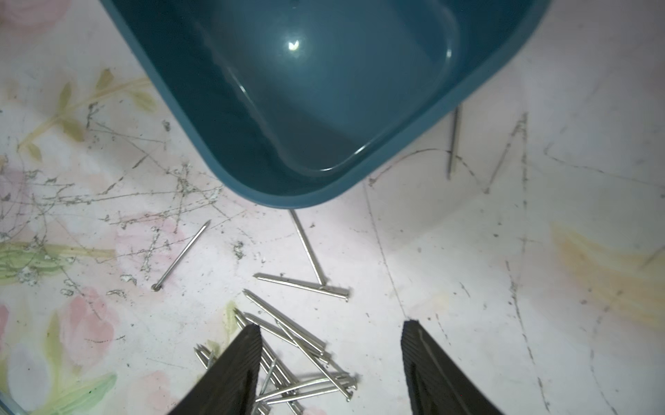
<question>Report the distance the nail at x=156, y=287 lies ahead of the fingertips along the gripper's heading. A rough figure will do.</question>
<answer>Around 8 cm.</answer>
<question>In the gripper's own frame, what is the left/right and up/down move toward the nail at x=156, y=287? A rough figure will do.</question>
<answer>Left by 15 cm and down by 6 cm.</answer>
